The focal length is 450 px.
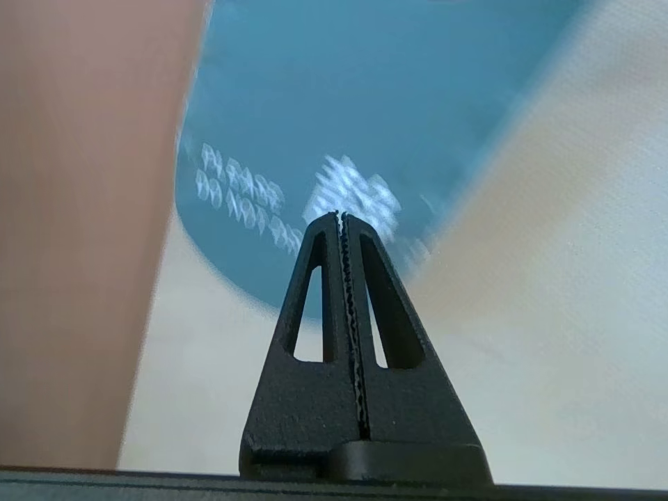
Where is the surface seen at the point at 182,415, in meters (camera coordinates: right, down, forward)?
(-0.121, 0.131, 0.347)

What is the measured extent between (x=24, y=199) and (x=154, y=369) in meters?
0.220

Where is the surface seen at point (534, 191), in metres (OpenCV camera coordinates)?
(0.077, -0.023, 0.181)

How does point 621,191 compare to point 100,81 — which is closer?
point 621,191

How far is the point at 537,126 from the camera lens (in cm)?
16.7

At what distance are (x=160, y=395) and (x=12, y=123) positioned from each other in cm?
26.4

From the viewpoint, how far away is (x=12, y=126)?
1.187ft

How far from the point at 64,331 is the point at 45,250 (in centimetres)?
10.8

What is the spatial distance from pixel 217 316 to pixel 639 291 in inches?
8.62

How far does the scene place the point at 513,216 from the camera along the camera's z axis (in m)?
0.189

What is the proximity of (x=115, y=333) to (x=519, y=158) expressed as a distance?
1.377ft

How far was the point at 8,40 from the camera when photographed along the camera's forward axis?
324 mm

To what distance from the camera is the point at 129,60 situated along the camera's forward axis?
0.988ft

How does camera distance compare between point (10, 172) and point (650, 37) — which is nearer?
point (650, 37)

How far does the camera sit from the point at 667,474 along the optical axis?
23.0 centimetres

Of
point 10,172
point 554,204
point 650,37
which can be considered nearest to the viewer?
point 650,37

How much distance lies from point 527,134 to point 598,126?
22 millimetres

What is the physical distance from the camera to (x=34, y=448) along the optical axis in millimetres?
671

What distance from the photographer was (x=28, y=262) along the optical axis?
0.442 metres

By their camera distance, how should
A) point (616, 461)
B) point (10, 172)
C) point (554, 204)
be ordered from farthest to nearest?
point (10, 172) → point (616, 461) → point (554, 204)

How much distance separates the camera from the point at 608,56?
0.149m

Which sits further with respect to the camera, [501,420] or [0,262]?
[0,262]

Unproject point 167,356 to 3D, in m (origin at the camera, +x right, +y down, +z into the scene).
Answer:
(-0.122, 0.077, 0.318)
